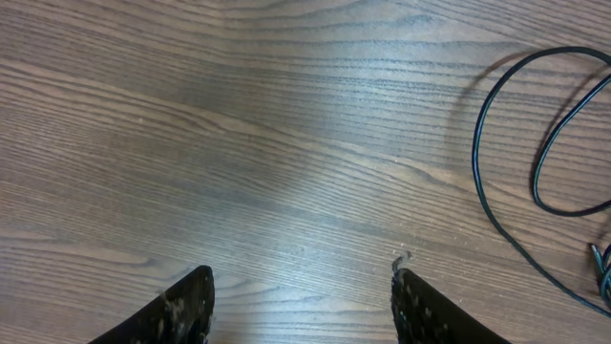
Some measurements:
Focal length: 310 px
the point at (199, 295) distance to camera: 3 inches
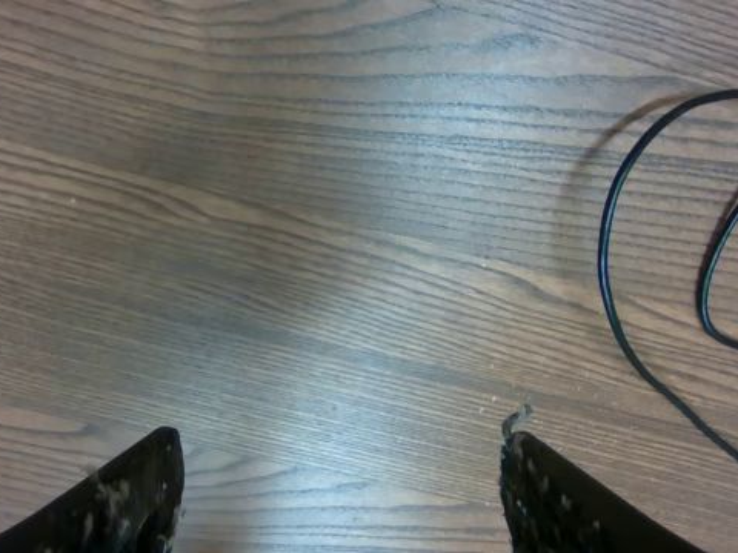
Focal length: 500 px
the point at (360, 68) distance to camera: 10 inches
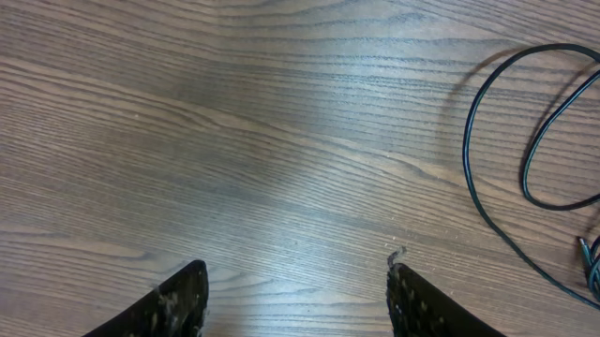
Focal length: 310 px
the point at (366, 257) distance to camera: 13 inches
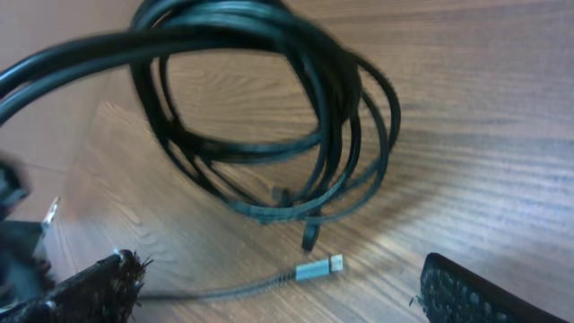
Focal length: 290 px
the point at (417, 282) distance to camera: 9 inches
